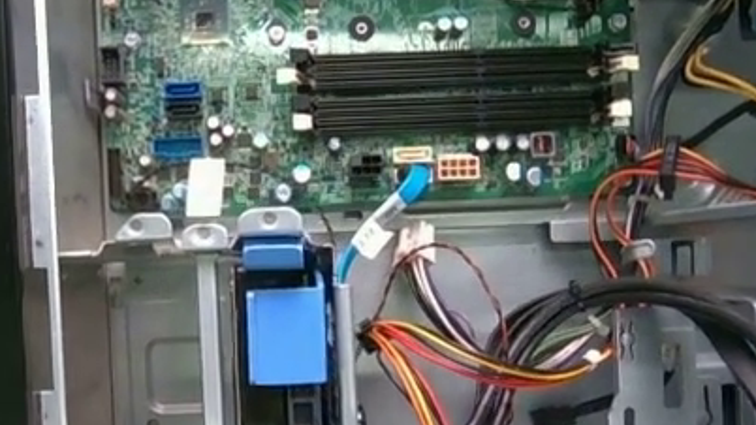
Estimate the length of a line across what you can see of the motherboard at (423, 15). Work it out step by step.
Physical size ≈ 24.5 cm
Edge pixels: (98, 15), (629, 15)
Size in pixels = 629 − 98 = 531 px
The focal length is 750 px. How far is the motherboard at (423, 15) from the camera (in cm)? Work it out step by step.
Depth = focal length × physical size ÷ size in pixels = 750 × 24.5 ÷ 531 = 34.6 cm
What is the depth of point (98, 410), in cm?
32.6
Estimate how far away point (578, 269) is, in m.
0.357
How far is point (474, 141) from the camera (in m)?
0.337
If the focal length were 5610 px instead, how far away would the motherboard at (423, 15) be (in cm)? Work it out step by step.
Depth = focal length × physical size ÷ size in pixels = 5610 × 24.5 ÷ 531 = 258.8 cm
